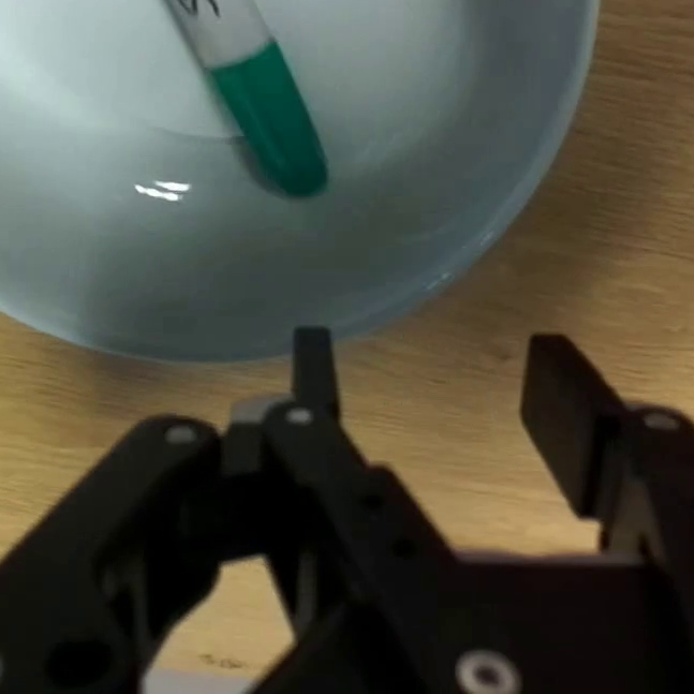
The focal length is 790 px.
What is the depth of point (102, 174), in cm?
24.7
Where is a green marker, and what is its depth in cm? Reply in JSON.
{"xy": [278, 111], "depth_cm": 23.4}
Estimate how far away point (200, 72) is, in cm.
23.6
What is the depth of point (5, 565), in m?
0.096
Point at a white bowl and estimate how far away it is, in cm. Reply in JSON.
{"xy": [30, 134], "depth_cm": 23.6}
